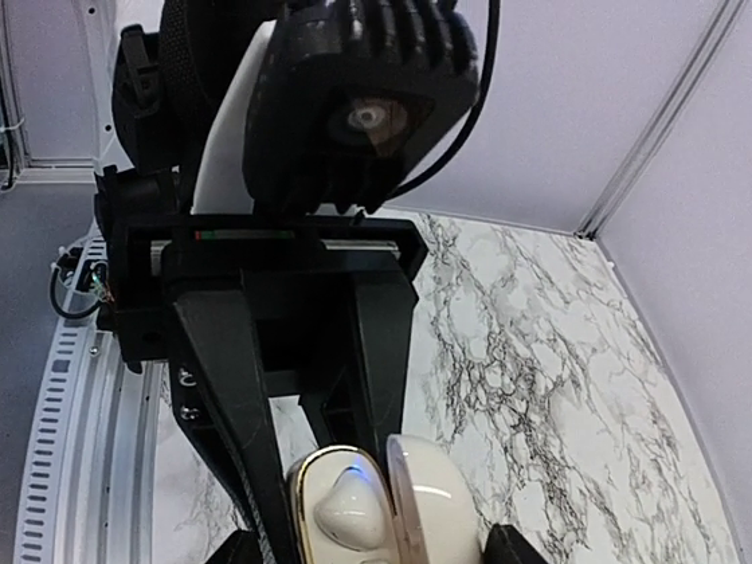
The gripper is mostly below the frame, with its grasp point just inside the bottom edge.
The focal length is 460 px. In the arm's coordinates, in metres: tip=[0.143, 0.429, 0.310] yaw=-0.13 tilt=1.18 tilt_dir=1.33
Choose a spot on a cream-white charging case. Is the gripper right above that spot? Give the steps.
Cream-white charging case: at (371, 540)
Where the gripper would land: (375, 553)
Offset right in the image ≈ -0.001 m
Offset up in the image ≈ 0.003 m
Image right, in the arm's axes = (cos(yaw), sin(yaw)) = (cos(-0.13), sin(-0.13)) = (0.992, -0.130)
Image up, in the arm's axes = (-sin(yaw), cos(yaw)) = (0.130, 0.992)
Move = offset right · image right + offset up · image up = -0.001 · (0.992, -0.130) + 0.003 · (0.130, 0.992) = (-0.001, 0.003) m
Target = tip + move = (0.143, 0.429) + (-0.001, 0.003) = (0.142, 0.432) m
Distance to move = √((-0.001)² + 0.003²) = 0.003 m
Lined up (within 0.02 m)? 0.003 < 0.02, so yes
